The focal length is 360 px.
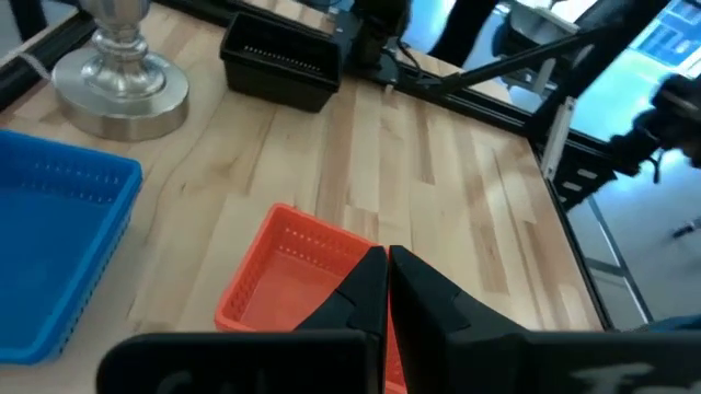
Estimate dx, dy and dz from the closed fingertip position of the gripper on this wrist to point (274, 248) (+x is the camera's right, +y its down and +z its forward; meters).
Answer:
(-0.087, 0.028, 0.234)

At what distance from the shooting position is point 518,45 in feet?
6.92

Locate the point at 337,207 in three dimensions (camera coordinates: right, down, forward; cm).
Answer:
(-1.9, 0.8, 43.3)

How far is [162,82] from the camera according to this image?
0.40m

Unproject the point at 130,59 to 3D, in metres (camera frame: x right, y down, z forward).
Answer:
(-0.231, -0.147, 0.365)

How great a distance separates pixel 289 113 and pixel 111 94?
8.51 inches

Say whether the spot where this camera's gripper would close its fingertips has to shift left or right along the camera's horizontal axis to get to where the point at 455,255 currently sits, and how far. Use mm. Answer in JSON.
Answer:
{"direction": "right", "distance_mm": 119}

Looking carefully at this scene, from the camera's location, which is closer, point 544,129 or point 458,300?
point 458,300

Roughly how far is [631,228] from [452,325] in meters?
3.14

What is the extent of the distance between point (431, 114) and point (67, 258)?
559mm

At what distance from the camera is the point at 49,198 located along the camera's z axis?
0.996ft

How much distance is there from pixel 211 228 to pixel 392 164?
270 millimetres

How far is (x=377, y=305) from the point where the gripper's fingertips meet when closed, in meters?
0.04

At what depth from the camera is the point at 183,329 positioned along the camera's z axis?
11.57 inches

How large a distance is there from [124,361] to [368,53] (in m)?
0.63

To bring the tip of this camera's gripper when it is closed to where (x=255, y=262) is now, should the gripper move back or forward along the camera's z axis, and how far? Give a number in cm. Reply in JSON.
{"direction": "forward", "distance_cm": 19.2}

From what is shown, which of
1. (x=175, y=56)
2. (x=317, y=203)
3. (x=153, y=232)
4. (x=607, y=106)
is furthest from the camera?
(x=607, y=106)

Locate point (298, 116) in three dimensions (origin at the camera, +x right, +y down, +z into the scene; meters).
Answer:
(-0.080, -0.122, 0.513)

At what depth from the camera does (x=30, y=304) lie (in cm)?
25.5

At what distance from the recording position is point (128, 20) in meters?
0.33

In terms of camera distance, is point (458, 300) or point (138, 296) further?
point (138, 296)

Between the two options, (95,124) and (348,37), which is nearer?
(95,124)

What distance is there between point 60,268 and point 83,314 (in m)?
0.04

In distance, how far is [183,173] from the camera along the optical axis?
1.266 ft

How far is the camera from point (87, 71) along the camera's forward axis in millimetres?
370

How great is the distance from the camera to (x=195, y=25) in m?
0.56

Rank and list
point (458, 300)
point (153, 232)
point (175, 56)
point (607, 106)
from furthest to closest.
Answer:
point (607, 106) > point (175, 56) > point (153, 232) > point (458, 300)
